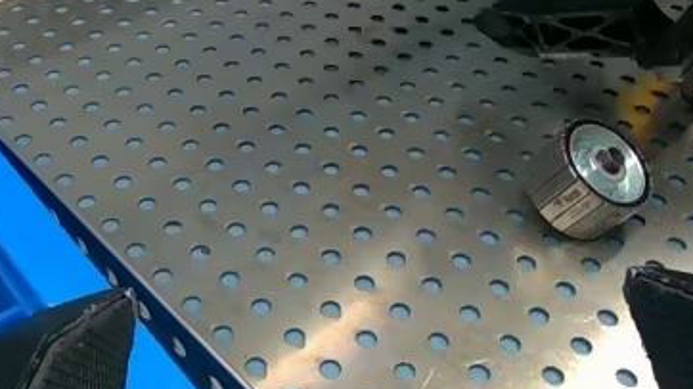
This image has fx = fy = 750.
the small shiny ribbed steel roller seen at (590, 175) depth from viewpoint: 26.0cm
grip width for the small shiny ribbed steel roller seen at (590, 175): 4.1cm
